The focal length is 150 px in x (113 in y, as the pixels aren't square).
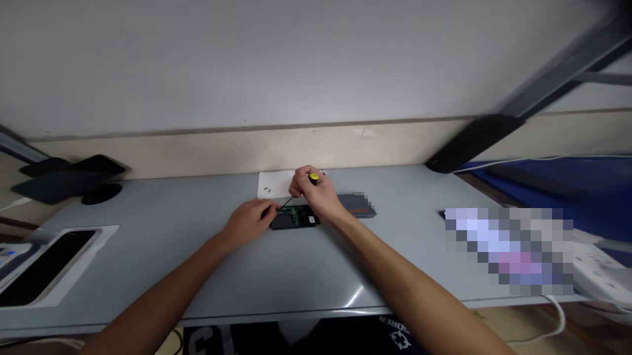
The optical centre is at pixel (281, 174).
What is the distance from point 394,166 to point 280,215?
42.0 cm

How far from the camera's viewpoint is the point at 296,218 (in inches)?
13.56

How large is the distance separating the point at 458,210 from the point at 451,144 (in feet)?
0.802

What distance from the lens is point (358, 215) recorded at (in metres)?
0.337

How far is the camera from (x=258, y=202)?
330mm

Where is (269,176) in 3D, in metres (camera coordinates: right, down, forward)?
(-0.035, 0.009, 0.461)

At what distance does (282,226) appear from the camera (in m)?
0.333

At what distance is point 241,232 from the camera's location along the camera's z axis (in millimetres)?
288

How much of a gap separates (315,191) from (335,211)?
0.054 m

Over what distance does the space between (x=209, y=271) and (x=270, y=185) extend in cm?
26.1

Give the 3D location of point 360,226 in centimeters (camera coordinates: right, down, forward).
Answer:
(12.6, 11.0, 24.6)

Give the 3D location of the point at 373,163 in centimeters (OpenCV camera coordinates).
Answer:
(28.7, -4.6, 47.7)

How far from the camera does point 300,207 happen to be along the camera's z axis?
0.368 metres

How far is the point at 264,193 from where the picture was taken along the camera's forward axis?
1.347 ft

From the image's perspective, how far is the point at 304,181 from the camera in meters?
0.250

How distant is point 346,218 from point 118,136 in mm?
575

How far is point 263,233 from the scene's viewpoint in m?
0.306

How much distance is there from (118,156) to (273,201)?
0.443 m
